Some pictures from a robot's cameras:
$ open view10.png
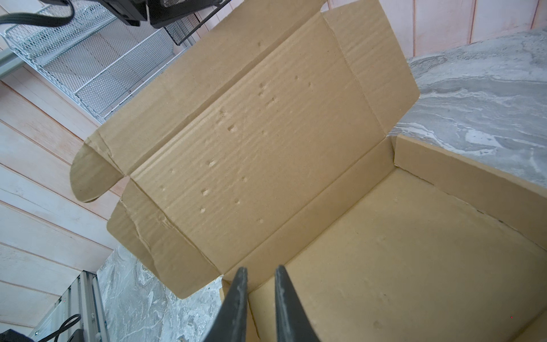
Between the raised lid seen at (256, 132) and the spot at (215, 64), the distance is 3 in.
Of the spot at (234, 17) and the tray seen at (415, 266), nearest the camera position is the spot at (234, 17).
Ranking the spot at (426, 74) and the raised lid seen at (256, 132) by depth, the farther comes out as the spot at (426, 74).
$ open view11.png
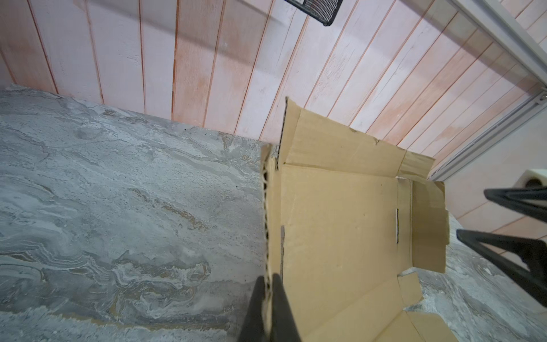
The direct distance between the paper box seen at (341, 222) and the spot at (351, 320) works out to 4 in.
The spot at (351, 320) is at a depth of 8 in.
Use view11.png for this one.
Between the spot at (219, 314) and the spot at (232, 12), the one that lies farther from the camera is the spot at (232, 12).
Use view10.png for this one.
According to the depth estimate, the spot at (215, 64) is 7 in from the camera.
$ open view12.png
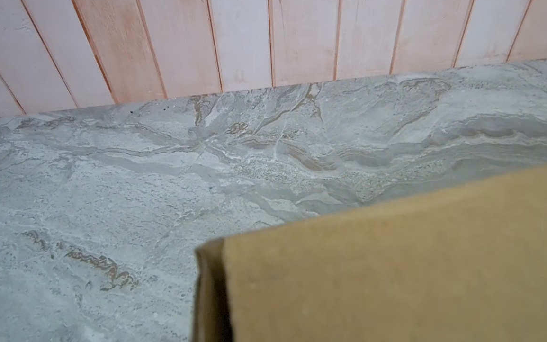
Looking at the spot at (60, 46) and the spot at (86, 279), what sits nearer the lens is the spot at (86, 279).
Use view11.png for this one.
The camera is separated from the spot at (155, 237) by 10 in.
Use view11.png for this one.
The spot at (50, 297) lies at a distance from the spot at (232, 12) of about 16 in.
